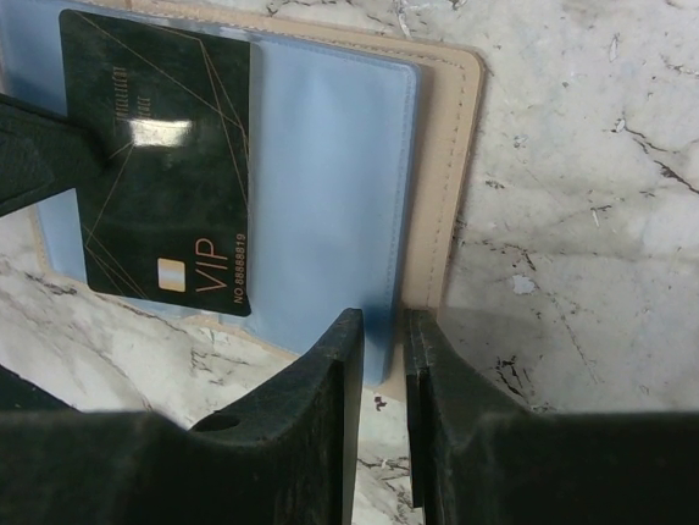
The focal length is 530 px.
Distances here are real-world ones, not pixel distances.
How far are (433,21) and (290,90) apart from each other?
4.0cm

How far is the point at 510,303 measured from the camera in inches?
5.42

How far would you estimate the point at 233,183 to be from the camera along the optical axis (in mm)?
154

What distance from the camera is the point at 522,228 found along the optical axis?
0.129 meters

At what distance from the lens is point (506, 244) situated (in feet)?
0.434

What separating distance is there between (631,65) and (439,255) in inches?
2.52

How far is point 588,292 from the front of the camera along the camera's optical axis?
126 mm

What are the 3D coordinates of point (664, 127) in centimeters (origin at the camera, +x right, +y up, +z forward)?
(6.7, 2.9, 10.5)

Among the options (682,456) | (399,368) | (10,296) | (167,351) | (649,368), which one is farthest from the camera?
(10,296)

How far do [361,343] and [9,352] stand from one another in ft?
0.727

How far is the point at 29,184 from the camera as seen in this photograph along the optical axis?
0.494 feet

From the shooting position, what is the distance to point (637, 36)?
0.333ft

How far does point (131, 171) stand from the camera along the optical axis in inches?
6.27

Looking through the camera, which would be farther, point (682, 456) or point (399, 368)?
point (399, 368)

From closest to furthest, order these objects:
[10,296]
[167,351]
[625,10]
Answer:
[625,10] < [167,351] < [10,296]

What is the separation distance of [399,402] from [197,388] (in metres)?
0.089

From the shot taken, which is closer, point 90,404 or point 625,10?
point 625,10

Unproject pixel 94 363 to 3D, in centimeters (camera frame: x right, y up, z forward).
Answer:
(-11.0, -4.4, 24.4)

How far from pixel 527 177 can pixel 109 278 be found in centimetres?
13.3

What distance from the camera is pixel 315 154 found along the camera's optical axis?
0.463 feet

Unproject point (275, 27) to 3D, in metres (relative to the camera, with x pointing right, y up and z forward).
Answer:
(-0.019, 0.062, 0.141)

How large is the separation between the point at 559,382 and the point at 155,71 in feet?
0.448
